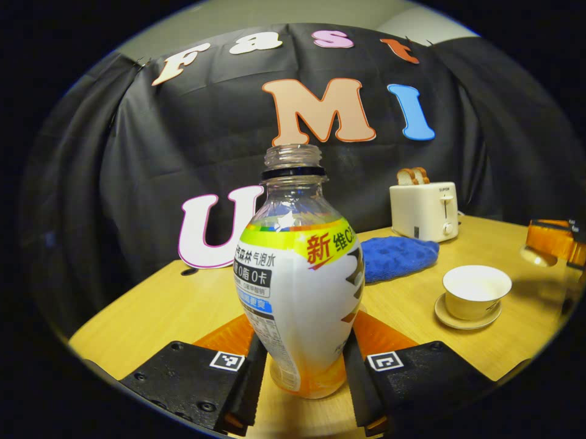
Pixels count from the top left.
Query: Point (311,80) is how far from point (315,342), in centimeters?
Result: Around 85.5 cm, point to point.
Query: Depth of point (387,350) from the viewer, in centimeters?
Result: Depth: 7.1 cm.
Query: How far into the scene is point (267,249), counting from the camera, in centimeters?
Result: Close to 7.9 cm.
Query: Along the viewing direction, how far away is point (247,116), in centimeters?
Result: 63.0 cm from the camera.
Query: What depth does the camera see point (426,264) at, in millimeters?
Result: Estimated at 315 mm.
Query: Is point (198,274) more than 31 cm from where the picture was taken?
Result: Yes.
